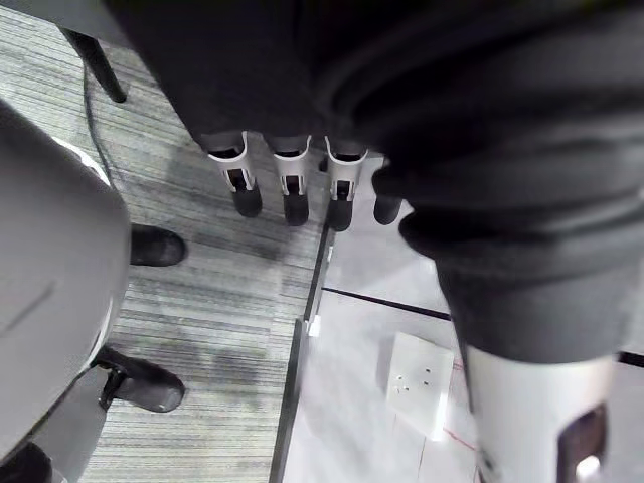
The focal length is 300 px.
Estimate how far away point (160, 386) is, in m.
0.542
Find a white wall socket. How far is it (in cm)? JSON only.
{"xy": [420, 377], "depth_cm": 31.6}
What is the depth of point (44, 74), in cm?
45.6
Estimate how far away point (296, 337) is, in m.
0.648
